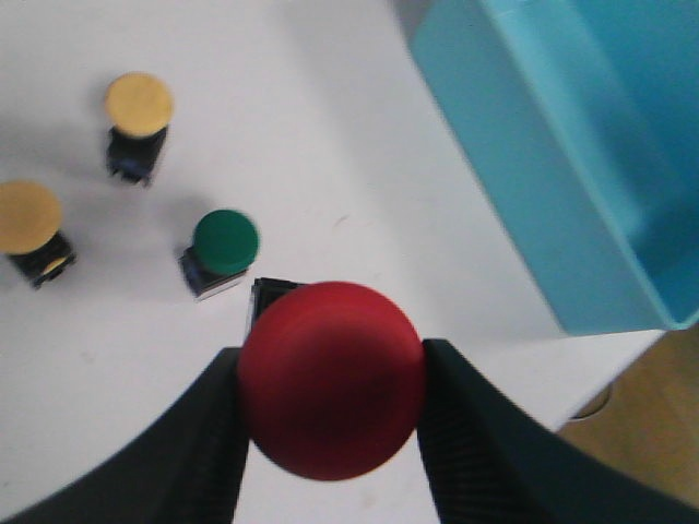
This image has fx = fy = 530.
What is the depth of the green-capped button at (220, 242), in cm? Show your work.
Real span ≈ 3.7 cm
Opposite edges: (193, 242), (258, 242)
Span in the image = 258 - 193 = 65 px
Depth = focal length × real span / span in the image = 530 × 3.7 / 65 = 30.2 cm
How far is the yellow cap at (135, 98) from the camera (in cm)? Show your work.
Real span ≈ 3.8 cm
Opposite edges: (124, 76), (153, 133)
Span in the image = √((153 - 124)² + (133 - 76)²) = 64 px
Depth = focal length × real span / span in the image = 530 × 3.8 / 64 = 31.5 cm
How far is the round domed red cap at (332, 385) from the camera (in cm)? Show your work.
Real span ≈ 3.6 cm
Opposite edges: (332, 283), (332, 479)
Span in the image = 479 - 283 = 196 px
Depth = focal length × real span / span in the image = 530 × 3.6 / 196 = 9.7 cm
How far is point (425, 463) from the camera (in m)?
0.110
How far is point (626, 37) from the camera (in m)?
0.546
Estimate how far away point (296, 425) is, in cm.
9.8
